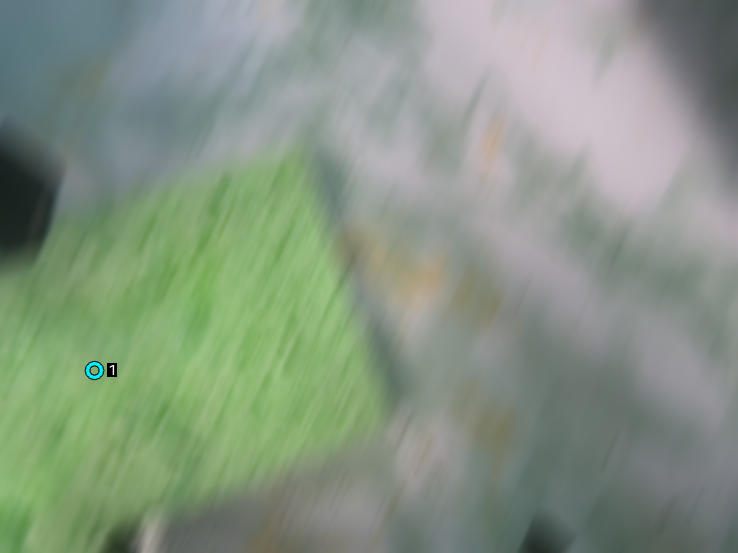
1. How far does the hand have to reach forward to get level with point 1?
Point 1 lies ahead of the gripper tips, along the gripper axis, by 1.6 cm.
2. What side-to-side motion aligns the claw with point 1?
Centering the tool tip on point 1 calls for a sideways translation of 5.2 cm left.
